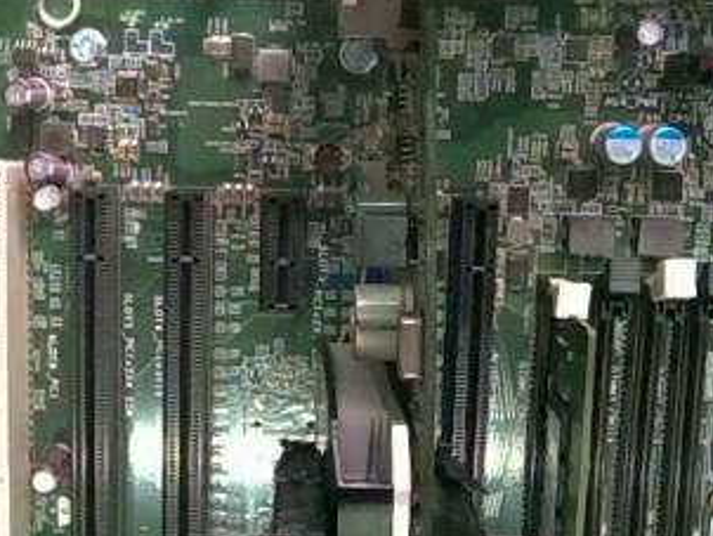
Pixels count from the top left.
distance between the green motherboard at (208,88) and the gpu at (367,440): 0.092 m
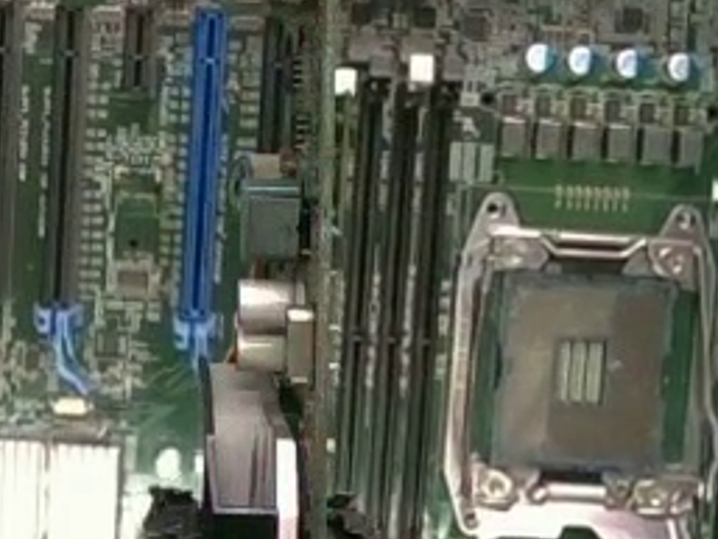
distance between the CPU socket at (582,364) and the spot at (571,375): 0.005 m
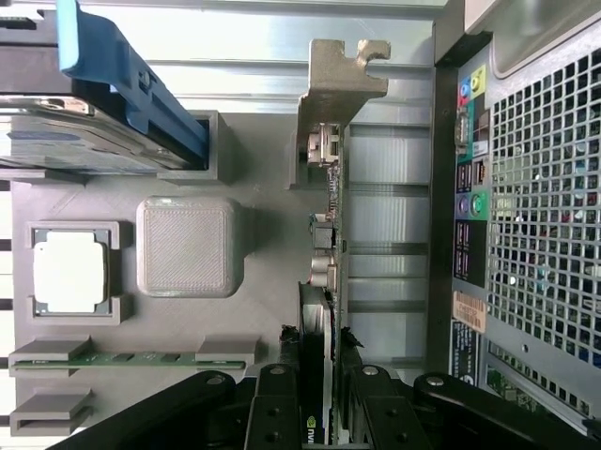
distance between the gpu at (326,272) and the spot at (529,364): 0.100 m
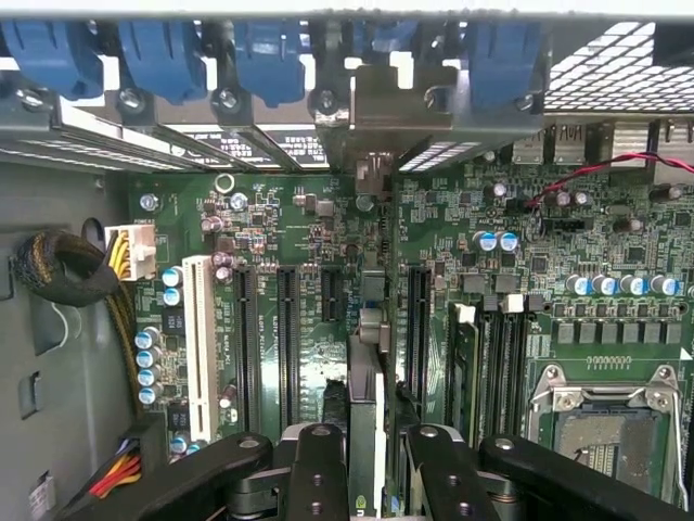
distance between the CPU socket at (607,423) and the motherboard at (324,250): 0.165 m
